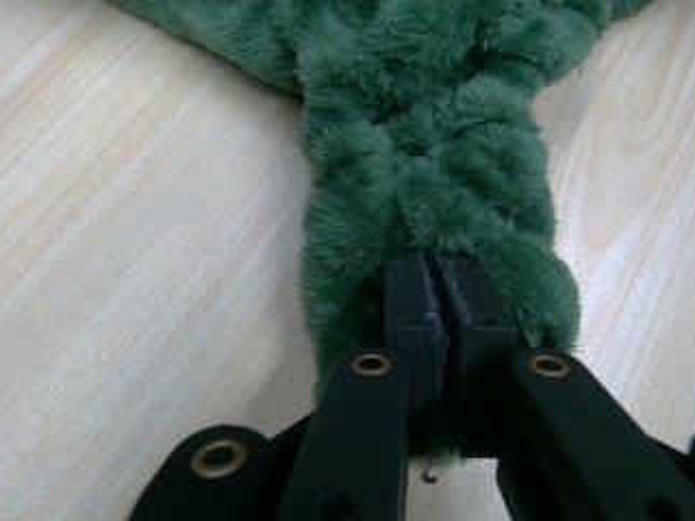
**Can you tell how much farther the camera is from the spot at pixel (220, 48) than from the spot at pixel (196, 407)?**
2.5 cm.

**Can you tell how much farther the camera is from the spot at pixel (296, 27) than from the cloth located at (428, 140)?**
2.9 cm.

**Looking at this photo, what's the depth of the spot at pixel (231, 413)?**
11.0 cm.

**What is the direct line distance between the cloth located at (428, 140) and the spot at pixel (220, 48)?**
7.3 cm.

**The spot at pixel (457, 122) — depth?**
9.5 cm.

